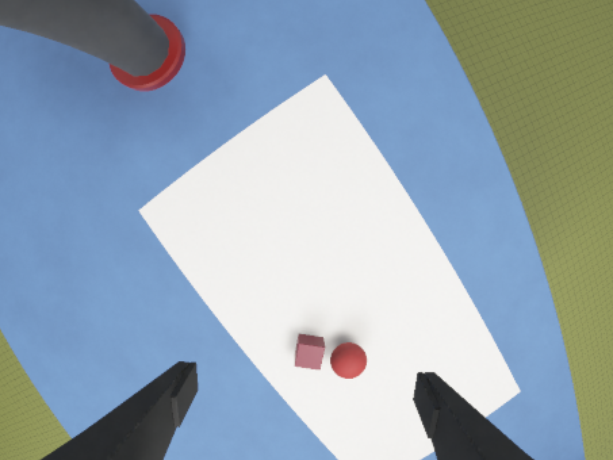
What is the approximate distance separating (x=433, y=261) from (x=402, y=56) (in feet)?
0.790

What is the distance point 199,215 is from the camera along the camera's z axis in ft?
1.463

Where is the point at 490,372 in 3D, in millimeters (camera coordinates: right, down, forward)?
(246, 190, 484)

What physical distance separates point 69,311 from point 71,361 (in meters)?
0.074

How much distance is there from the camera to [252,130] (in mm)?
435

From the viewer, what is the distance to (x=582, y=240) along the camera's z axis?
1147 millimetres

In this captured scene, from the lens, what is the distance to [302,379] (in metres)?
0.476

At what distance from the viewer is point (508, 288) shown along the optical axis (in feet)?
1.538

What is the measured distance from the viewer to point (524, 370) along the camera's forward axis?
0.486 metres

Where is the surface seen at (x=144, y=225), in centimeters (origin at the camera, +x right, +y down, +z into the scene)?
(-18.7, -0.6, 44.6)

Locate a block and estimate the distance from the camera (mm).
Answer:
(309,352), 439 mm

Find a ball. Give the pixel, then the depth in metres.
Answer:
[348, 360], 0.431 metres

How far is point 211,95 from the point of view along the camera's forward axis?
1.406ft

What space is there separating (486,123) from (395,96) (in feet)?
0.379

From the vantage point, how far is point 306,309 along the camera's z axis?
464mm
